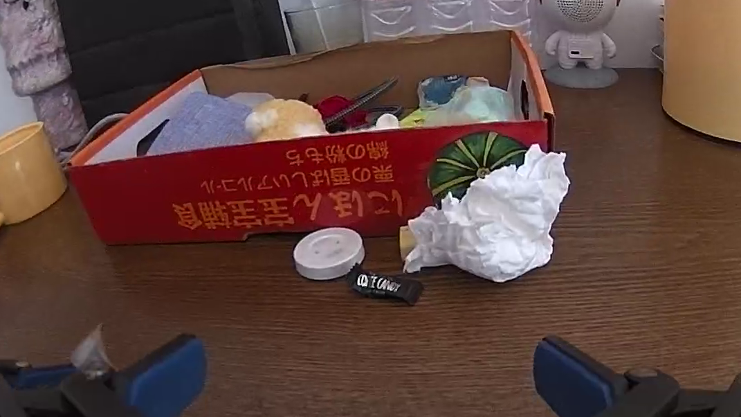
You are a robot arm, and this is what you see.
<question>If I want a cropped picture showing the white tissue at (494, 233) without the white round lid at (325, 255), should I cut from the right or left side?
Options: right | left</question>
<answer>left</answer>
<question>If you faced the camera, which of your ears, left or right, would be nearer to the white tissue?
Options: right | left</question>
<answer>left</answer>
